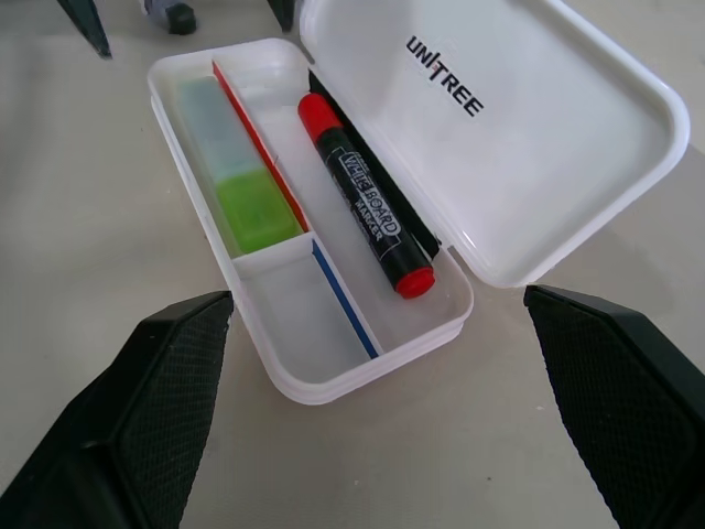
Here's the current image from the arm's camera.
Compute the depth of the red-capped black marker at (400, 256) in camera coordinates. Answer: It's roughly 16.4 cm from the lens.
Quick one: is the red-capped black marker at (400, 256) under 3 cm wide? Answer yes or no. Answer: yes
